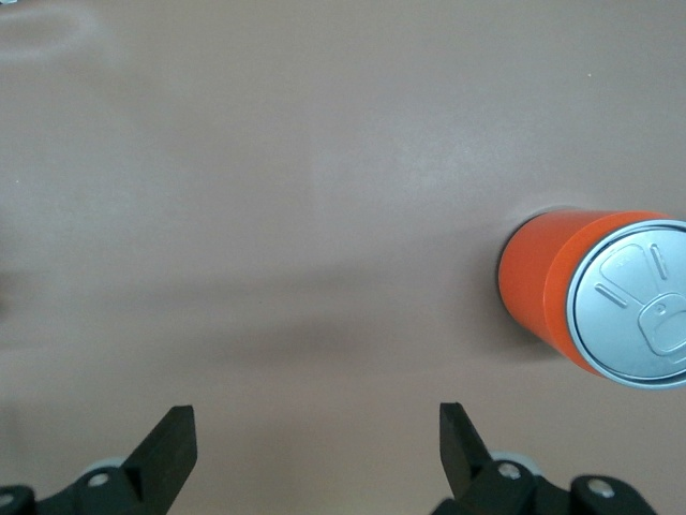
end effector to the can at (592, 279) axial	23 cm
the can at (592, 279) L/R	Right
